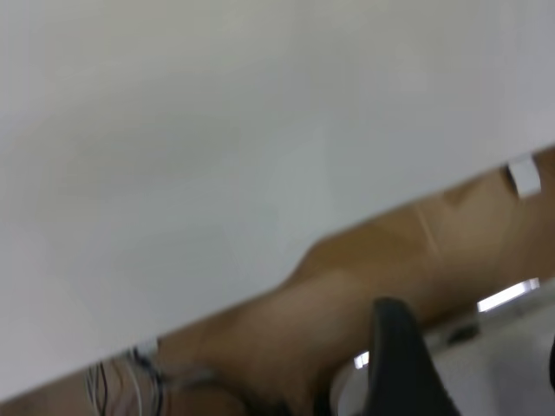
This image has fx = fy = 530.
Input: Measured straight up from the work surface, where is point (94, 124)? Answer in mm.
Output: Its height is 0 millimetres.
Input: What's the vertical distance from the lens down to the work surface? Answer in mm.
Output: The camera is at 448 millimetres.
